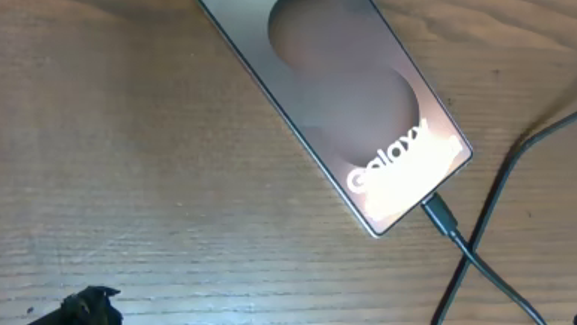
lens-to-phone seen at (336,75) distance (cm): 26.0
larger camera distance the surface at (550,225) or the surface at (203,124): surface at (550,225)
depth margin the surface at (491,20) over the surface at (52,60) (cm): 4.5
estimated 3D distance, the surface at (203,124) to the surface at (342,54) (cm): 8.2
the surface at (194,87) camera depth (cm): 25.0
camera-to-surface at (342,54) distance (cm): 26.0
the phone seen at (336,75) ↔ the surface at (194,87) distance (cm): 7.4
viewer distance to the surface at (382,263) (cm): 27.0
